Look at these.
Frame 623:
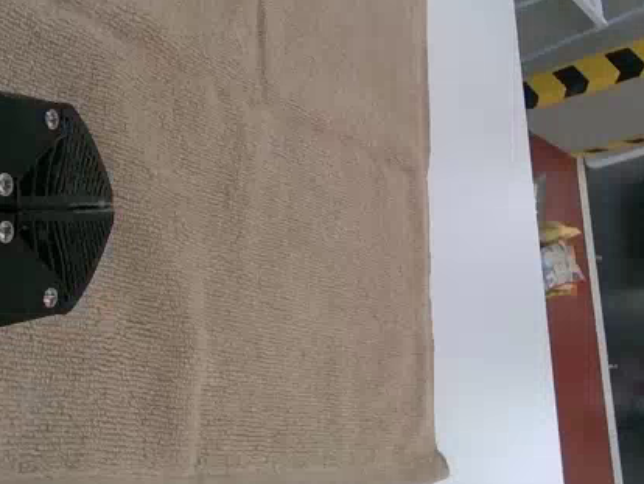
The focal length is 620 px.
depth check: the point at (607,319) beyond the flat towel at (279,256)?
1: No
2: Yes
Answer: 2
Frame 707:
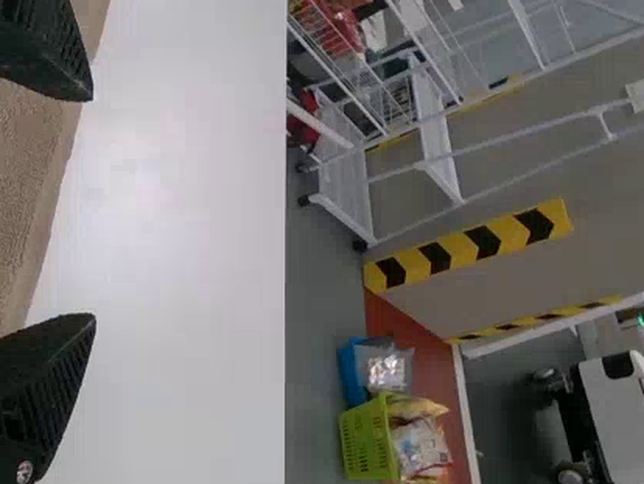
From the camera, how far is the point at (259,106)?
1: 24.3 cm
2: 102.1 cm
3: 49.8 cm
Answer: 3
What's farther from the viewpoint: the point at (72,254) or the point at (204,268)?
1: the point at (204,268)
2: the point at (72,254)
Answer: 1
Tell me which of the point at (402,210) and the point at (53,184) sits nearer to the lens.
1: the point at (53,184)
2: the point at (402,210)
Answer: 1
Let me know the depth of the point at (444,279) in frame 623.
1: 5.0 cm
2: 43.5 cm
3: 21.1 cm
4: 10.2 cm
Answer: 2
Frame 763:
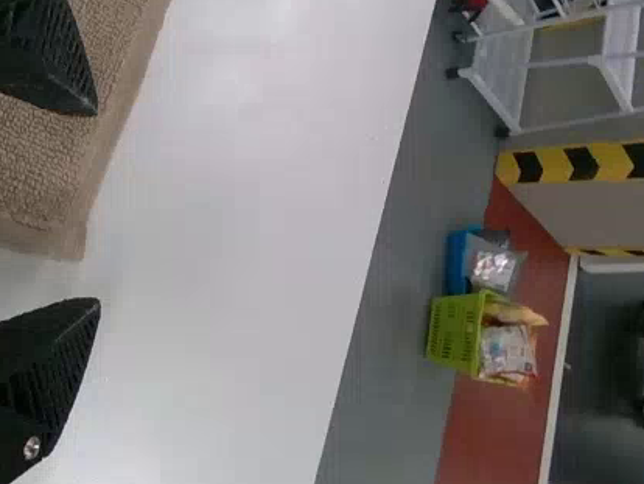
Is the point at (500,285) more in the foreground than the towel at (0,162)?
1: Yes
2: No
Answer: 2
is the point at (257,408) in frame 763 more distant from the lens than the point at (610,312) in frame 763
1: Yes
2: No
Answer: 2
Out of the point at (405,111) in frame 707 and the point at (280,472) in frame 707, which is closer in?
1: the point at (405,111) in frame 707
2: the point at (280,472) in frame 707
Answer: 2
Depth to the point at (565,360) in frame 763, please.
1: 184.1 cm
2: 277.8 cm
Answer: 2
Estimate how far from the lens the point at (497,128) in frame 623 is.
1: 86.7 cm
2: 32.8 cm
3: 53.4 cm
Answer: 3
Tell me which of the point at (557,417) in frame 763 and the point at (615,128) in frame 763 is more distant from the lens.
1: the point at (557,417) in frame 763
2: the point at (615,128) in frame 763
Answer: 1
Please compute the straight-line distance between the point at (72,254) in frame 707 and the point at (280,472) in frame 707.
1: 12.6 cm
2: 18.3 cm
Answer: 2
